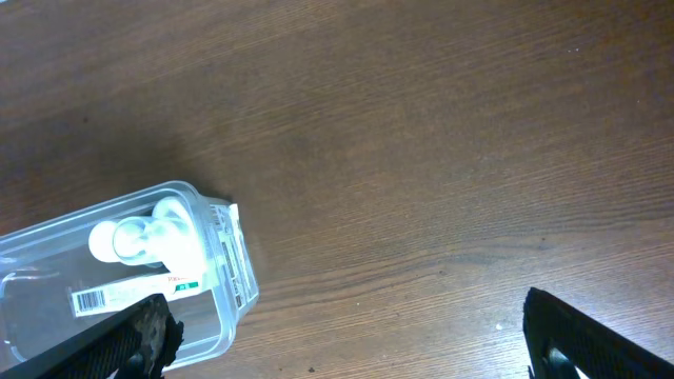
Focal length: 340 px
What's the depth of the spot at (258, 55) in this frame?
around 35.7 centimetres
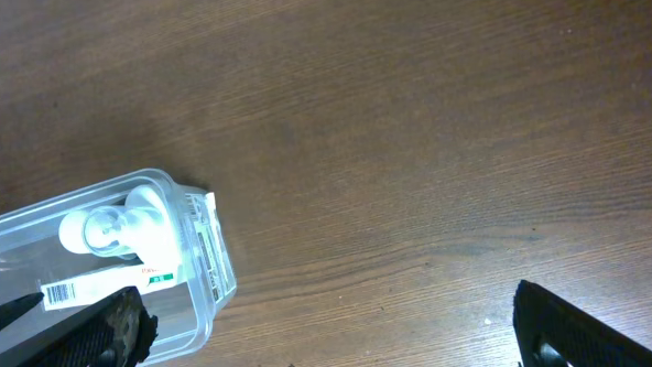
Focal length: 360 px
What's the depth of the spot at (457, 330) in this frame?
around 32.5 centimetres
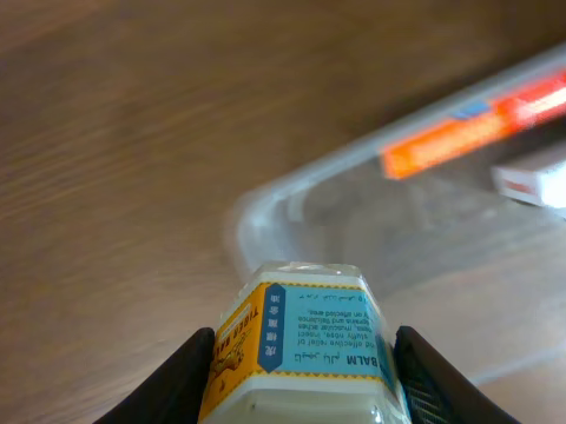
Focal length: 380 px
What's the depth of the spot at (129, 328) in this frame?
around 30.6 centimetres
